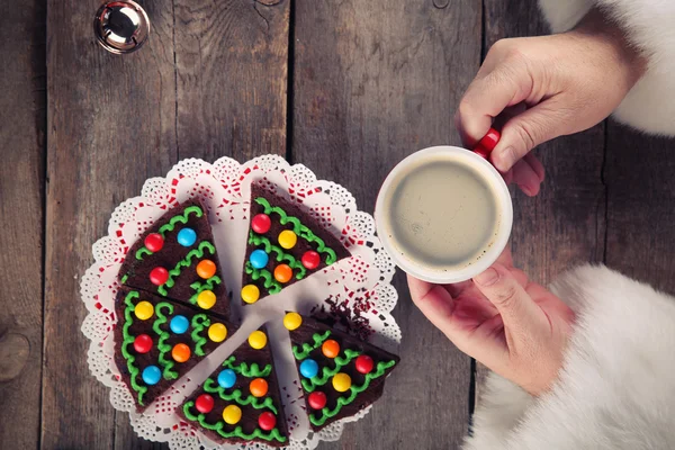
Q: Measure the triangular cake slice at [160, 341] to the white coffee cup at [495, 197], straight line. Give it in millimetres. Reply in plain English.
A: It comes to 276 millimeters.
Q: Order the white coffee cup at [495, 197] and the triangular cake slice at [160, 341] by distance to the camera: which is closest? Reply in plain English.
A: The white coffee cup is in front.
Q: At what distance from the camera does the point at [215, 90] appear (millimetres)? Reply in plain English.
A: It's roughly 577 millimeters from the lens.
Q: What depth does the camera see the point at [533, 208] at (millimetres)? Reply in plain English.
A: Somewhere near 585 millimeters.
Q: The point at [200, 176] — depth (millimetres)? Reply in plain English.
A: The camera is 565 millimeters from the point at [200, 176].
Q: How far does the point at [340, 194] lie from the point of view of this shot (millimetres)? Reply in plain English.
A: About 565 millimeters.
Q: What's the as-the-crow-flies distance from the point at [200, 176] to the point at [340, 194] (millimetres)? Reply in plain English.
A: About 109 millimeters apart.
